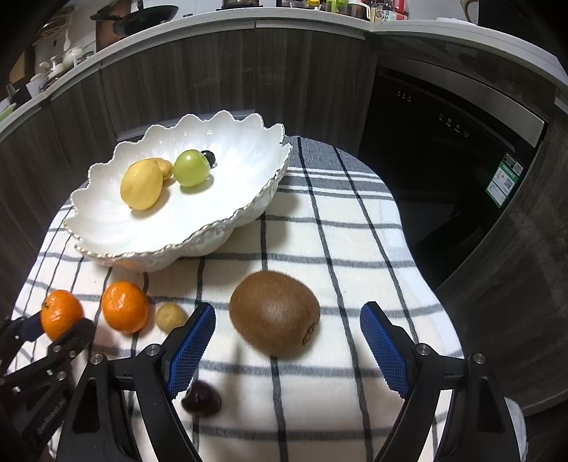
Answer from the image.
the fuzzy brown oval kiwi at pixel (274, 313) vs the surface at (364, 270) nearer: The fuzzy brown oval kiwi at pixel (274, 313)
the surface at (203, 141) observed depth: 30.1 centimetres
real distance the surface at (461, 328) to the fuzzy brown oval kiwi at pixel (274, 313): 42.1 centimetres
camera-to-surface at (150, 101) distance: 54.6 centimetres
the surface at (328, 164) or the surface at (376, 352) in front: The surface at (376, 352)
